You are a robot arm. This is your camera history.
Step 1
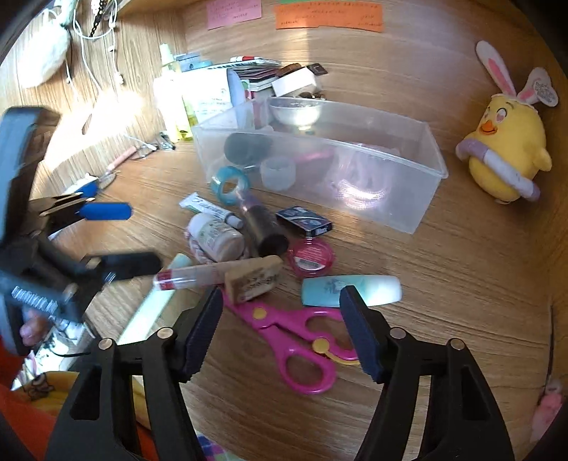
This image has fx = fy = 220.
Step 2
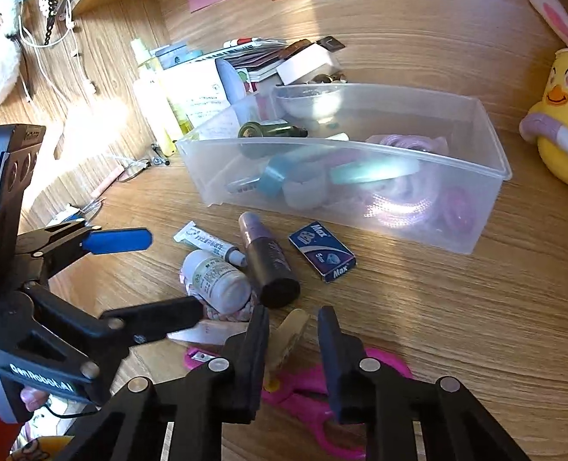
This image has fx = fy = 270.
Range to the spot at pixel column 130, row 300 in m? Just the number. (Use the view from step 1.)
0.154
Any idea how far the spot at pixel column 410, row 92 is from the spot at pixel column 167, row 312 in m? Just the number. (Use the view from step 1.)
0.478
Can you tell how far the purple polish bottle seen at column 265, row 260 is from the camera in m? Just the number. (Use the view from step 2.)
0.162
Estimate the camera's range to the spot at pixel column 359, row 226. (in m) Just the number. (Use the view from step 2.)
0.199
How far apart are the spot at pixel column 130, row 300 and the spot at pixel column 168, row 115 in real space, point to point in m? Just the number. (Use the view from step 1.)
0.366
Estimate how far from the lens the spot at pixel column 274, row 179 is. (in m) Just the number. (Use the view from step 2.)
0.206
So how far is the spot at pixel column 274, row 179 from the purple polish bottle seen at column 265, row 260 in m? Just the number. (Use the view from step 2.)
0.073
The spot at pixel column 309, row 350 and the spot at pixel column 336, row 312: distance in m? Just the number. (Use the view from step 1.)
0.034
